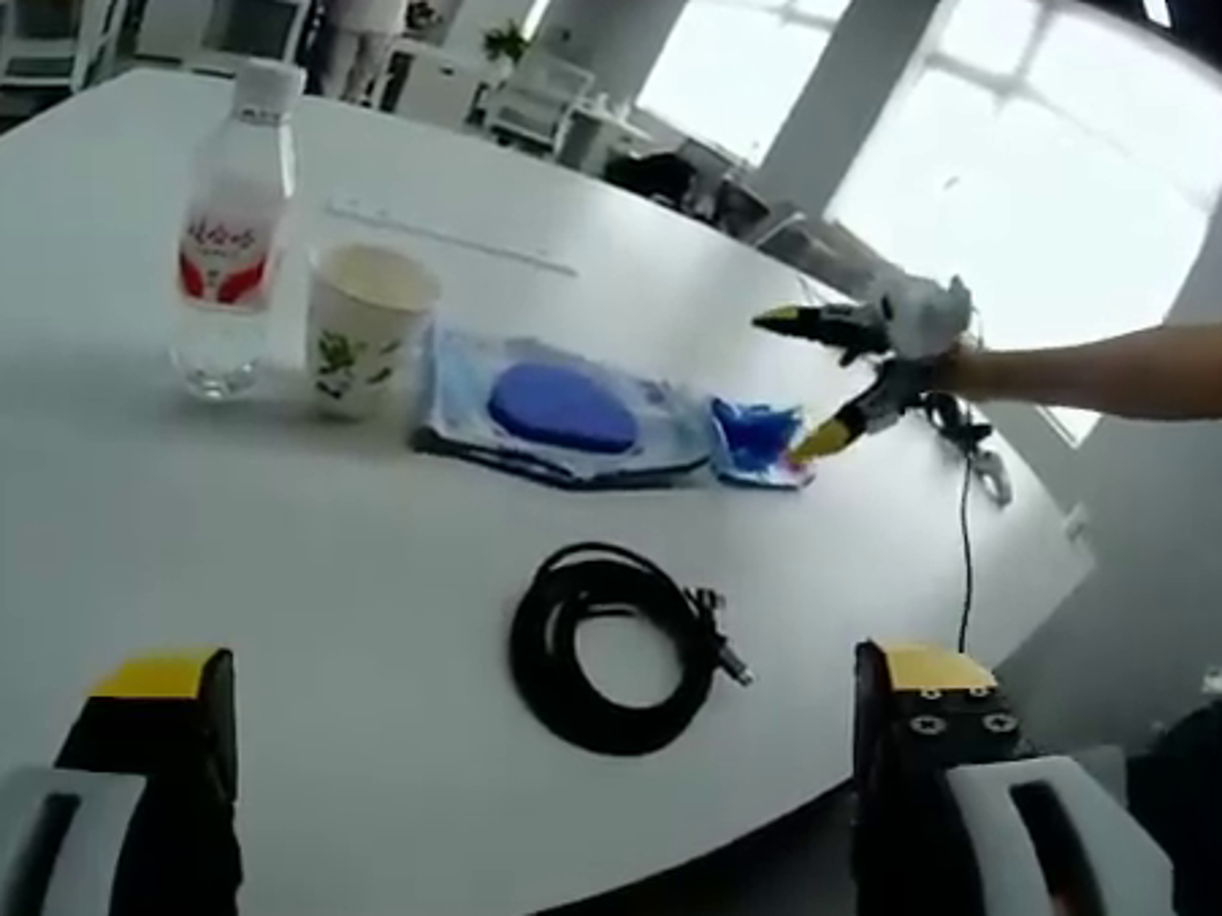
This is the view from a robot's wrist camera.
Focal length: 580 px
1. How long would a straight line from the plastic bottle at (x=245, y=163) to the small blue packet at (x=751, y=434) be? Report lengths in inches. Just the number.
16.5
2. Can you estimate how long the paper cup is? Report lengths in inches. Just the number.
3.8
3. Need the closer of the small blue packet at (x=751, y=434) and the paper cup to the camera.
paper cup
4. What distance separates the blue disc from the camera? Report lengths in inches. Just the number.
15.1
5. From this vantage point, how far off is the plastic bottle? Report lengths in inches. Just the number.
8.4
